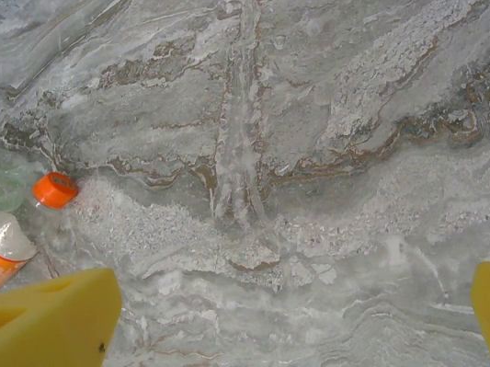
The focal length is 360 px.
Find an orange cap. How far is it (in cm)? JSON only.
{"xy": [54, 189], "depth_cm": 31.0}
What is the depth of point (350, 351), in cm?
21.0
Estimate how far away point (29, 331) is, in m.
0.065
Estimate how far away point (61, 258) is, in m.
0.323
